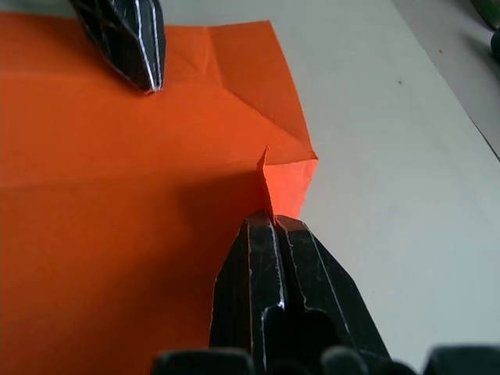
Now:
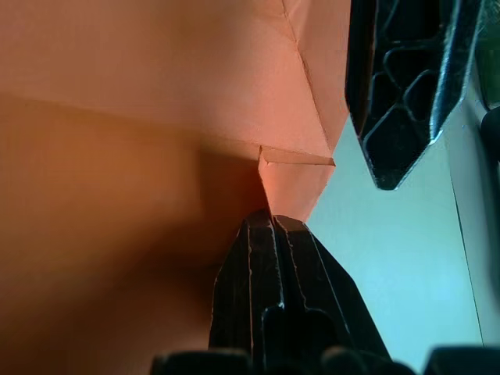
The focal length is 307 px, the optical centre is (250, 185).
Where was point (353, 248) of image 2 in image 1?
[371, 230]
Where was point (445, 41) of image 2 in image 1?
moved
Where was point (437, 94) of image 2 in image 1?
moved
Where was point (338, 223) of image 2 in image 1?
[345, 213]
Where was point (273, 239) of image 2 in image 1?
on the gripper
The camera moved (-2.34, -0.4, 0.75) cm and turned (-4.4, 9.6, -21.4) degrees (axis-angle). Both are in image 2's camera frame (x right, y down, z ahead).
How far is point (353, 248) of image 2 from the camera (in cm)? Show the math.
Match in image 1: (371, 230)
Lens distortion: small
Corrected for the turn = (371, 230) rotated by (4.4, -9.6, 21.4) degrees = (296, 235)
Disparity in x = 296 - 353 = -57 px
Pixels from centre = 296 - 250 = 46 px
Depth = (focal length * move right - pixels from centre * move ahead) / disparity = (307 * (-2.34) - 46 * 0.75) / (-57) = (-718.38 - 34.5) / (-57) = -752.88 / (-57) = 13.2 cm
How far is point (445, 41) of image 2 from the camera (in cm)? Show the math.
Match in image 1: it moved, so can't triangulate
Depth ≈ 6.0 cm
